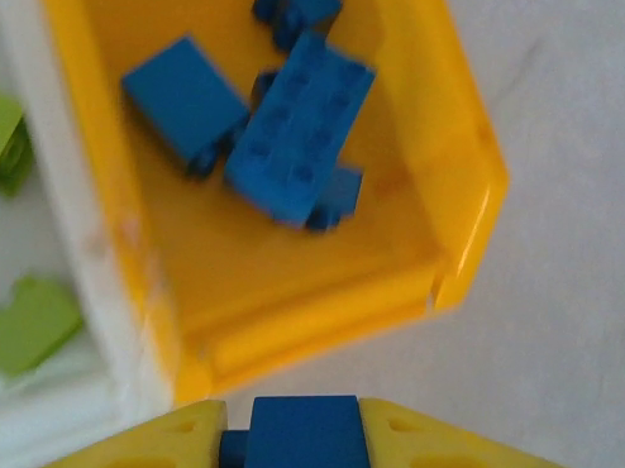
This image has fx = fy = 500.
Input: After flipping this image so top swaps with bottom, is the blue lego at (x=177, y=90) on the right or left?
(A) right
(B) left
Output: (B) left
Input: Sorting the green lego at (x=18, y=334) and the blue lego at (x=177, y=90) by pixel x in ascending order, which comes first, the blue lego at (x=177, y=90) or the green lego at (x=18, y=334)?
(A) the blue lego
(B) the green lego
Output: (B) the green lego
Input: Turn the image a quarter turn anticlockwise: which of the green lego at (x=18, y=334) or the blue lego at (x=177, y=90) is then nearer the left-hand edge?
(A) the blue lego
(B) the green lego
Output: (A) the blue lego
